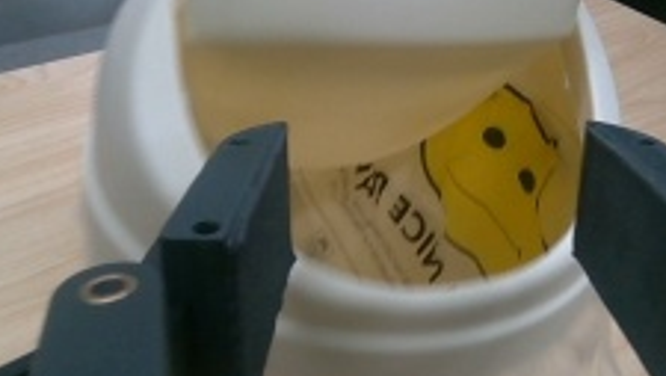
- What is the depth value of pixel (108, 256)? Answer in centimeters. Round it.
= 14
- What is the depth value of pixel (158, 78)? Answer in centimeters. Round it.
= 12
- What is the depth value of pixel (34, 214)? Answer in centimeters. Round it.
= 32
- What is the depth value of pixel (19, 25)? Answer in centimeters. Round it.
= 157
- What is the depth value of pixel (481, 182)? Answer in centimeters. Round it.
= 23
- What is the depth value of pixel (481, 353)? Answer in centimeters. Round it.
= 12
